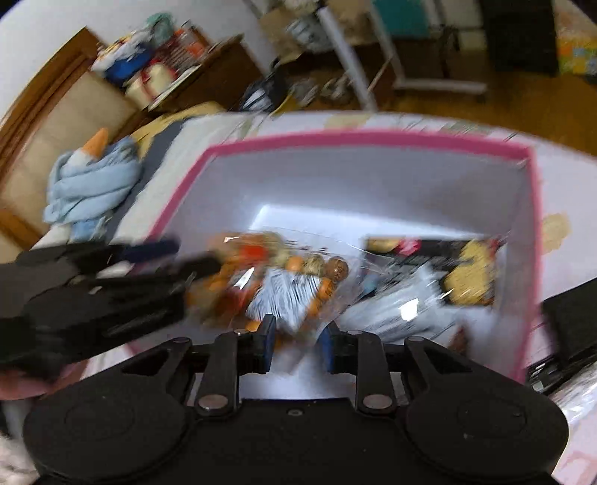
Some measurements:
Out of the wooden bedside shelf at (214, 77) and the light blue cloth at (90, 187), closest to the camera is the light blue cloth.
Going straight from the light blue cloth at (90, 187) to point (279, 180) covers 67.0 centimeters.
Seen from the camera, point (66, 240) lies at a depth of 66.6 centimeters.
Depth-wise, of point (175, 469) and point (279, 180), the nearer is point (175, 469).
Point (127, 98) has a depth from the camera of 84.1 centimeters.
